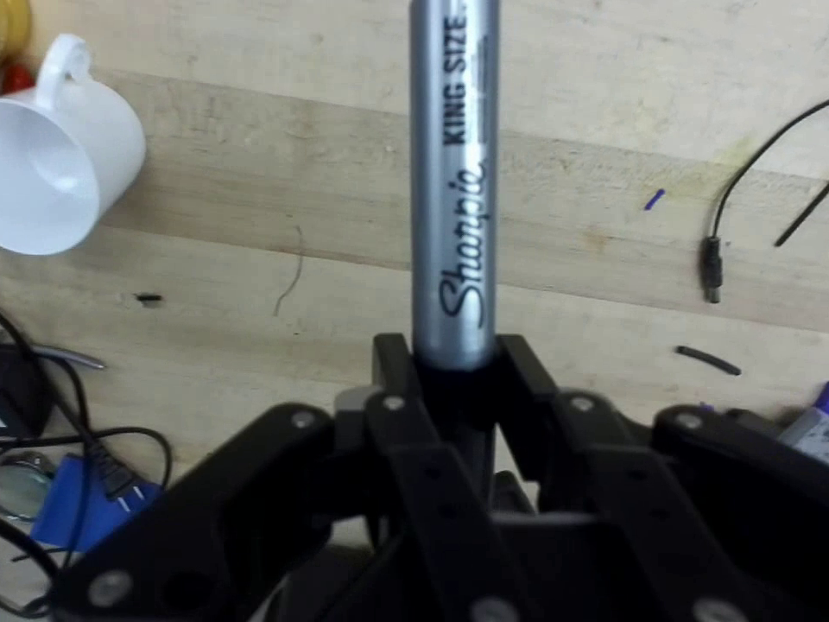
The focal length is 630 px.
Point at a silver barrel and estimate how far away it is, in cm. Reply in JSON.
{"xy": [462, 231], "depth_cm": 14.4}
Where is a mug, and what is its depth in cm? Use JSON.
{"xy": [41, 149], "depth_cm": 33.6}
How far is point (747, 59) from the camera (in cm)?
32.5
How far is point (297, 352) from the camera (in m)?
0.424
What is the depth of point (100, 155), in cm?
29.6
